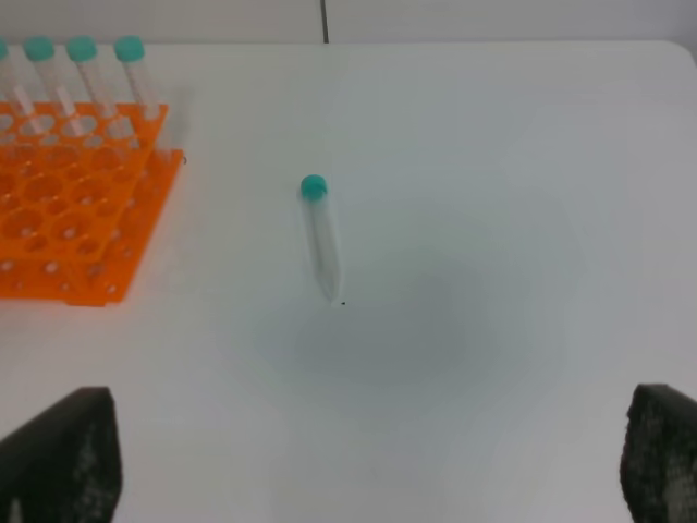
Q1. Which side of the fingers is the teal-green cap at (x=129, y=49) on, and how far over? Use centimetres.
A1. left: 16

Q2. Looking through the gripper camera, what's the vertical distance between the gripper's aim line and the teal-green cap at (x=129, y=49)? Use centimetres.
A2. up: 3

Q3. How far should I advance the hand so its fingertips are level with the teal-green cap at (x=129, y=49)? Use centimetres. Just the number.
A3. 41

